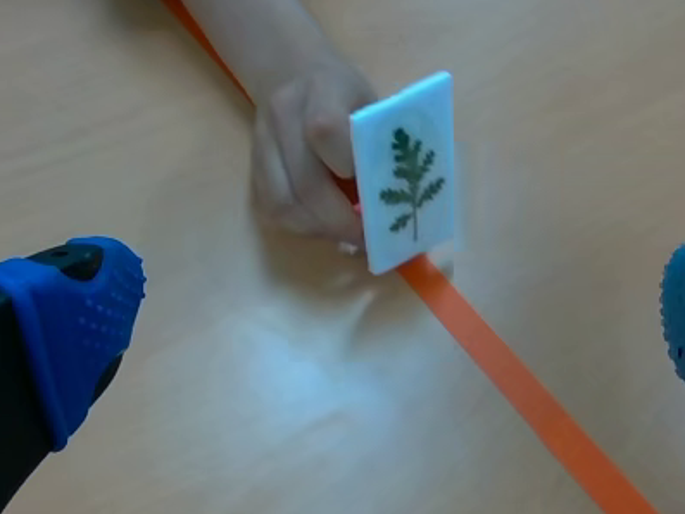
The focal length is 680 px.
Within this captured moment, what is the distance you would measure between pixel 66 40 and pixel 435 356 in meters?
0.33

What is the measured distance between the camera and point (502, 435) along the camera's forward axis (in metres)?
0.31

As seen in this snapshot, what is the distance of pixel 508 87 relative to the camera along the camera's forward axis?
0.45m

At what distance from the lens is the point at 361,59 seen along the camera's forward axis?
46.0 cm

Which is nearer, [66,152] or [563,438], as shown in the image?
[563,438]

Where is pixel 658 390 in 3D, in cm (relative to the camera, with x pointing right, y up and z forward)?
(15.4, -6.5, 33.1)

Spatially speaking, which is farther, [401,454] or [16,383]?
[401,454]

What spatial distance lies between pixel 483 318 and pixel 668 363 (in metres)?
0.09

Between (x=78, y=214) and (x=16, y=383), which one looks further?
(x=78, y=214)

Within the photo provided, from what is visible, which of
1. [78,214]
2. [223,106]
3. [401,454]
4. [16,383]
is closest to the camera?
[16,383]

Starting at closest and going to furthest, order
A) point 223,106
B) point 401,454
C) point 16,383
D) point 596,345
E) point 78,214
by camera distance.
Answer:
point 16,383
point 401,454
point 596,345
point 78,214
point 223,106

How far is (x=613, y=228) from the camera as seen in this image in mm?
387

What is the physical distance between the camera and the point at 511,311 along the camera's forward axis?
0.35m

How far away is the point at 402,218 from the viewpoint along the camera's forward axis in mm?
324

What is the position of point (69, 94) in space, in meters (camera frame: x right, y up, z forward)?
(-0.173, 0.103, 0.427)

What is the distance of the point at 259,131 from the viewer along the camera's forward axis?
1.199 ft

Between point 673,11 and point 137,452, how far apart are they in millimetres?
490

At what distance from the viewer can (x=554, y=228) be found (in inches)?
15.15

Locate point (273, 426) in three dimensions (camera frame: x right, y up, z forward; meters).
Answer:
(-0.031, -0.077, 0.312)

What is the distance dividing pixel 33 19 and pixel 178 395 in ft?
1.01

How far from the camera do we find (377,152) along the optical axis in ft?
0.96

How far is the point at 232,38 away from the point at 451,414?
0.25 m

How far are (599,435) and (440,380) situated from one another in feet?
0.25
